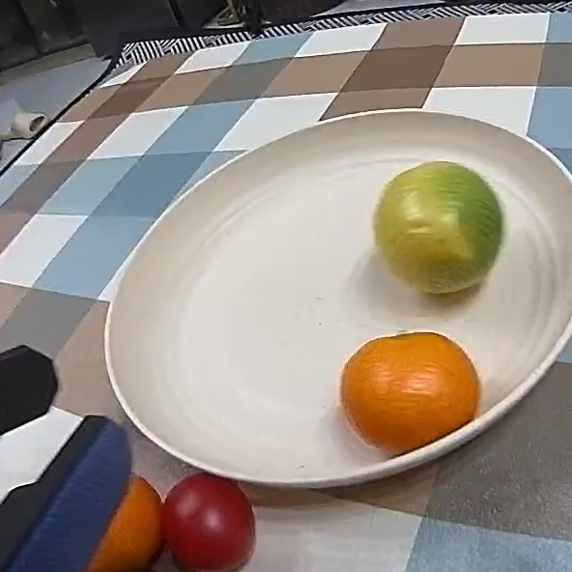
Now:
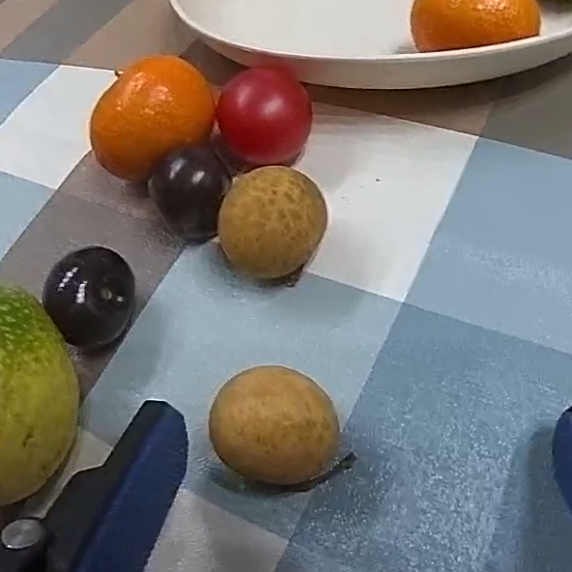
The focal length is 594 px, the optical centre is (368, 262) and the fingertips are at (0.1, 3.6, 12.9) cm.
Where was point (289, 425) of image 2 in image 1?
out of view
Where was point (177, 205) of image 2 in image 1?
out of view
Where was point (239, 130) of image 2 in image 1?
[186, 547]
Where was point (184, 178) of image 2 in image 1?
out of view
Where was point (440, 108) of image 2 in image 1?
[384, 483]
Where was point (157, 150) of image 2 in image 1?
out of view
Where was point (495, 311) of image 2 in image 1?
out of view
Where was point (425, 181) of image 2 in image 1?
out of view
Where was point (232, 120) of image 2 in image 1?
[178, 536]
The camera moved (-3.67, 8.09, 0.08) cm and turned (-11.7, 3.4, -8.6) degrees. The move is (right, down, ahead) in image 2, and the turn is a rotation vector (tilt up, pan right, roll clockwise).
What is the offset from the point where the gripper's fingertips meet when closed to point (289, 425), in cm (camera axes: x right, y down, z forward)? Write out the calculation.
In image 1: out of view, so can't triangulate
Estimated depth ≈ 10.9 cm
Right of the camera = (x - centre x) · depth / focal length = (289 - 368) · 10.9 / 594 = -1.4 cm
Down from the camera = (y - centre y) · depth / focal length = (425 - 262) · 10.9 / 594 = 3.0 cm
Offset = (right, down, depth) - fingertips = (-1.4, 3.0, 10.9) - (0.1, 3.6, 12.9) = (-1.5, -0.6, -2.0) cm
Would the fingertips close on that exact spot? maybe
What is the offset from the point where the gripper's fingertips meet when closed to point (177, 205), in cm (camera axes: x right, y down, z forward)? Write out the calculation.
In image 1: out of view, so can't triangulate
Estimated depth ≈ 14.9 cm
Right of the camera ≈ -5.0 cm
Down from the camera ≈ -1.5 cm
Offset = (right, down, depth) - fingertips = (-5.0, -1.5, 14.9) - (0.1, 3.6, 12.9) = (-5.1, -5.1, 2.0) cm
Would the fingertips close on that exact spot? no
